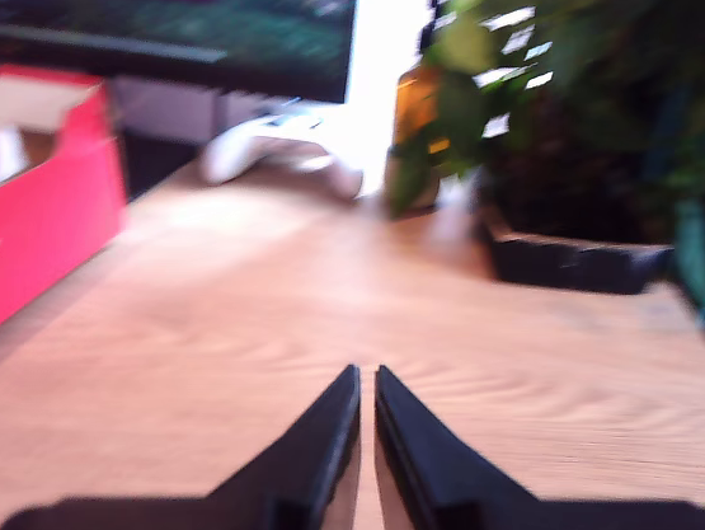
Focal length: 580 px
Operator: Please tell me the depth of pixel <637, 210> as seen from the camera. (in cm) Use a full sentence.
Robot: Looking through the camera, pixel <637, 210> is about 45.4 cm away.
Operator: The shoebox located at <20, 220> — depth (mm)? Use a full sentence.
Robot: Relative to the camera, the shoebox located at <20, 220> sits at a depth of 338 mm.
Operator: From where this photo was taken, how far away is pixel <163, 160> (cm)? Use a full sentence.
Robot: From the lens, pixel <163, 160> is about 56.8 cm away.
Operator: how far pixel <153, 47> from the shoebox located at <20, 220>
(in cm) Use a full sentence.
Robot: The 3D distance between pixel <153, 47> and the shoebox located at <20, 220> comes to 16.5 cm.
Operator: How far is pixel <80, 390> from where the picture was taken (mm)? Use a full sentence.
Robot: From where the picture was taken, pixel <80, 390> is about 311 mm away.
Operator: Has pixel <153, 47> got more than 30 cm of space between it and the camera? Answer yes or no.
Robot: yes
